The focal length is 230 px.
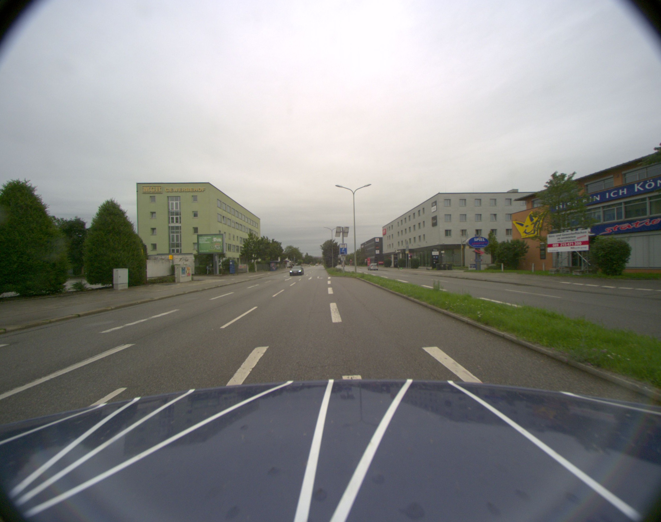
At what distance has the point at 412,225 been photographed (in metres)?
62.0

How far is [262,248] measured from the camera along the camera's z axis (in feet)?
162

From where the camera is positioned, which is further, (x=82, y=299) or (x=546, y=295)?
(x=82, y=299)

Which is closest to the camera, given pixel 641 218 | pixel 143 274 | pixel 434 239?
pixel 143 274

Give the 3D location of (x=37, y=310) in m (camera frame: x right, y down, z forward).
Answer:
(-11.96, 1.90, 9.43)

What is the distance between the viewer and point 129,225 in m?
17.2

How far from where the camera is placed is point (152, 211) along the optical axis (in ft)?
158

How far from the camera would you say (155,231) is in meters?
49.5

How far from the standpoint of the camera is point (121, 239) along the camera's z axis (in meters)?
16.3

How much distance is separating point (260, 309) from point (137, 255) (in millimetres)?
13992

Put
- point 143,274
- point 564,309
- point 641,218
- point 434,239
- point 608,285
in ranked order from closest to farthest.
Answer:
point 564,309 < point 608,285 < point 143,274 < point 641,218 < point 434,239

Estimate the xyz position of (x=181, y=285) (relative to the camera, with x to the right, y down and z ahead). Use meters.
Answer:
(-12.69, 1.87, 19.67)

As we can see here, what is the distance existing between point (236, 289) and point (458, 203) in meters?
46.8

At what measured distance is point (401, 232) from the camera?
71.1 m

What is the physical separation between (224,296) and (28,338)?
761cm

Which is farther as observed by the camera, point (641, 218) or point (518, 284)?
point (641, 218)

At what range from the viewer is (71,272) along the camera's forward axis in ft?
43.0

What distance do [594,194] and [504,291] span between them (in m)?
20.2

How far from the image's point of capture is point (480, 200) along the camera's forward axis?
47.6m

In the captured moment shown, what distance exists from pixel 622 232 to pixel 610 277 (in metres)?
9.14

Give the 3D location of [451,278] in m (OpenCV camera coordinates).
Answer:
(12.43, 1.52, 24.08)

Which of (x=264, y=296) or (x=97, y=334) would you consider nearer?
(x=97, y=334)

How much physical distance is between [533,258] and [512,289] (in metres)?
21.0
